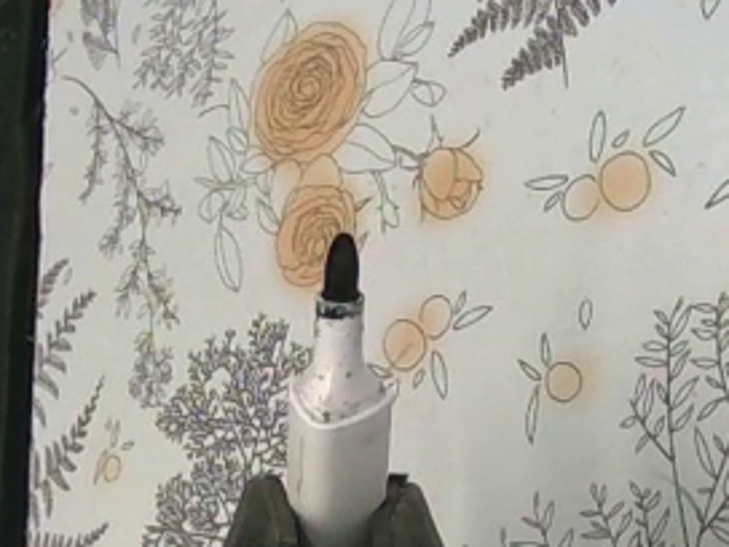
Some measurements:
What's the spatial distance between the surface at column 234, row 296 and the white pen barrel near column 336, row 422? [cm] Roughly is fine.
About 16 cm
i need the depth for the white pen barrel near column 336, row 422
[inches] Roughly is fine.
About 5 in
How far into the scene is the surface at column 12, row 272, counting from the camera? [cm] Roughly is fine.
About 35 cm
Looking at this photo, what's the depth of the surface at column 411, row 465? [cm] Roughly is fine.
About 23 cm
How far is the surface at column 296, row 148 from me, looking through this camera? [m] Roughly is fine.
About 0.28 m
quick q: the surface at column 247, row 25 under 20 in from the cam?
Yes
